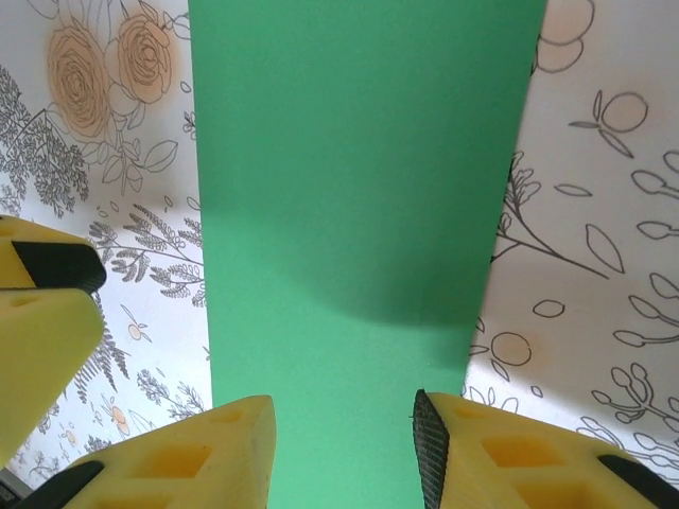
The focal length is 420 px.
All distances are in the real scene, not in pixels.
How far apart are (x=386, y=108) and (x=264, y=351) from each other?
0.091m

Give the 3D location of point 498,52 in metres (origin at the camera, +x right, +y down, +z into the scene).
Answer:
(0.031, -0.040, 0.082)

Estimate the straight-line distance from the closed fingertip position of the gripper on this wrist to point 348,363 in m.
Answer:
0.033

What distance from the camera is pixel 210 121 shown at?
0.412ft

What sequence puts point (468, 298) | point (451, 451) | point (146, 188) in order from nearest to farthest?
point (451, 451) < point (468, 298) < point (146, 188)

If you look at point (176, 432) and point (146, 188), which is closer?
point (176, 432)

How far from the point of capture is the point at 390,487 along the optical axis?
132 millimetres

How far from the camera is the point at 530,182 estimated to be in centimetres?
8.6

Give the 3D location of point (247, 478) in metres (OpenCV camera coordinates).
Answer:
(-0.016, 0.037, 0.068)

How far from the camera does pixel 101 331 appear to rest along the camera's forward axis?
0.362 ft

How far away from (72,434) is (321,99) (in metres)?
0.280

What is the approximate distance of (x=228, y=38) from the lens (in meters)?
0.113

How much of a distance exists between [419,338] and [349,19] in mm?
80

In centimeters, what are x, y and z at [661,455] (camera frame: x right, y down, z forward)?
(6.8, 4.3, 8.8)

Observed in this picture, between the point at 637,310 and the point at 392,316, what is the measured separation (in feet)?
0.181

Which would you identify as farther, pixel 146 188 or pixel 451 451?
pixel 146 188

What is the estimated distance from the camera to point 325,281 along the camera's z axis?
0.121 metres

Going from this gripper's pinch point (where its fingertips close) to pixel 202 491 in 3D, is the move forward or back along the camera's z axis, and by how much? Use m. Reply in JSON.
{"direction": "back", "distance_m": 0.038}

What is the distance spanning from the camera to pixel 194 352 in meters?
0.166

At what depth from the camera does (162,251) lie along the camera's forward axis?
0.515 ft

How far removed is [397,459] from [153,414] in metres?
0.132

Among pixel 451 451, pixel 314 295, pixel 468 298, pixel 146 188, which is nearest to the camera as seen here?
pixel 451 451

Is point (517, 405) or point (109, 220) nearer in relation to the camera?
point (517, 405)

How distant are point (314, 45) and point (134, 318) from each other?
14.3cm

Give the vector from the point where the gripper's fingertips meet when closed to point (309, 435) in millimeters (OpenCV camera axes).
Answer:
(-13, 28, 52)

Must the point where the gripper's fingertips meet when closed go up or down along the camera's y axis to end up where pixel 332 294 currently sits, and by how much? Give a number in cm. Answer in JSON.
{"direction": "up", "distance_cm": 2.4}

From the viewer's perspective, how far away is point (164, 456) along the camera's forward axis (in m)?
0.068
